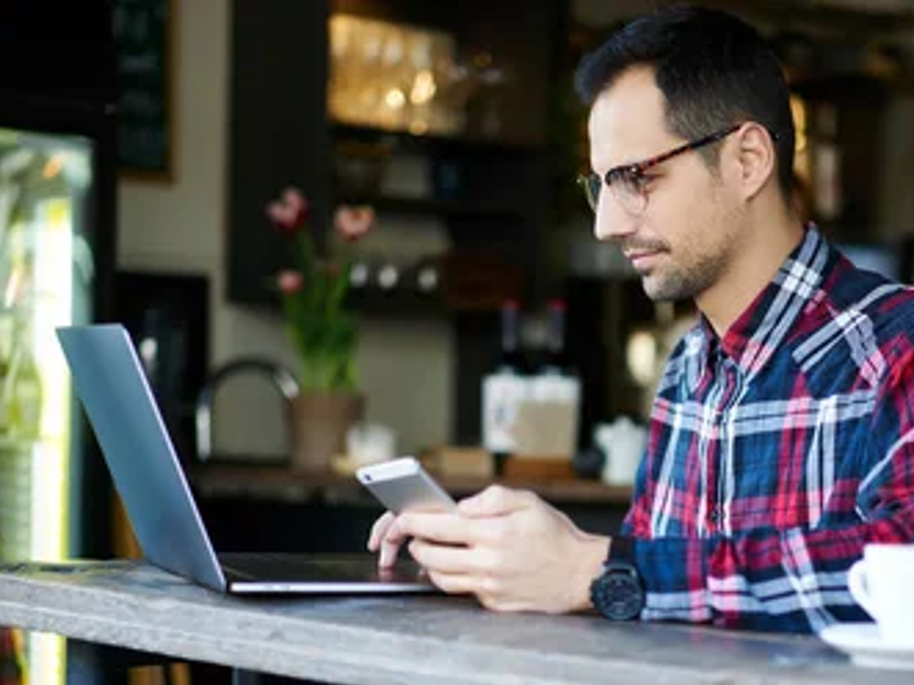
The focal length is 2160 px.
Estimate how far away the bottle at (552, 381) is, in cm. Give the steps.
Endpoints: (557, 299), (545, 461)
Actual size ≈ 34.9 cm
Size in the image = √((557 − 545)² + (461 − 299)²) = 162 px
Distance = focal length × actual size ÷ size in the image = 2160 × 34.9 ÷ 162 = 465.3 cm
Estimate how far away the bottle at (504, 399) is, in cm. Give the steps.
Endpoints: (503, 309), (503, 472)
Actual size ≈ 35.0 cm
Size in the image = 472 − 309 = 163 px
Distance = focal length × actual size ÷ size in the image = 2160 × 35.0 ÷ 163 = 463.8 cm
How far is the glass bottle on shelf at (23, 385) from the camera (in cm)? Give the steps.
Endpoints: (25, 345), (25, 436)
Actual size ≈ 16.2 cm
Size in the image = 436 − 345 = 91 px
Distance = focal length × actual size ÷ size in the image = 2160 × 16.2 ÷ 91 = 384.5 cm
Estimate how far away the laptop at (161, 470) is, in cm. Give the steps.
Endpoints: (57, 327), (387, 595)
Actual size ≈ 38.6 cm
Size in the image = √((387 − 57)² + (595 − 327)²) = 425 px
Distance = focal length × actual size ÷ size in the image = 2160 × 38.6 ÷ 425 = 196.2 cm
